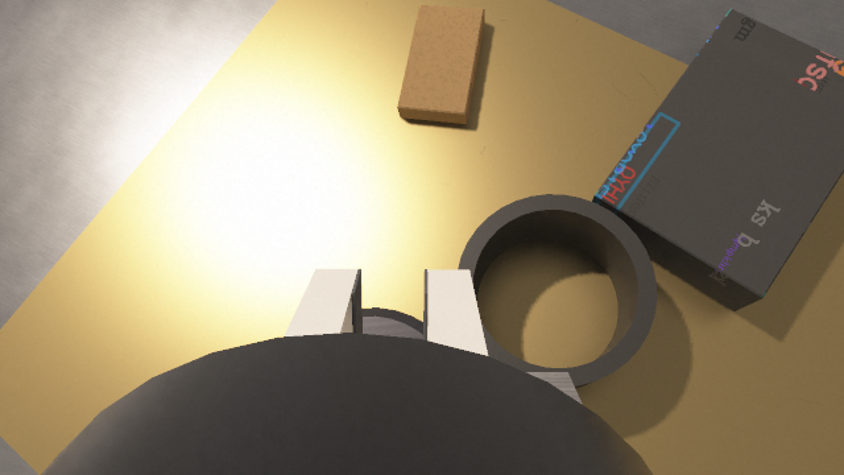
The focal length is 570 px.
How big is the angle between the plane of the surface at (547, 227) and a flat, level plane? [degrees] 90°
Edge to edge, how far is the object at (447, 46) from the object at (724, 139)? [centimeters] 9.1 centimeters
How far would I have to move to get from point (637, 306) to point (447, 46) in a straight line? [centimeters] 19.6 centimeters
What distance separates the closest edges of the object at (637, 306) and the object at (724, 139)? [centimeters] 0.8 centimeters
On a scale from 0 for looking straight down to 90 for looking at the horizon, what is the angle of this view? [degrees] 19°
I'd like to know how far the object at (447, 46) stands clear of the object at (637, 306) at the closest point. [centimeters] 7.5 centimeters
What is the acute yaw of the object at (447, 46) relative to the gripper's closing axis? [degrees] 80°
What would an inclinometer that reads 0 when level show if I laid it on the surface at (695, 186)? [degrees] 0°
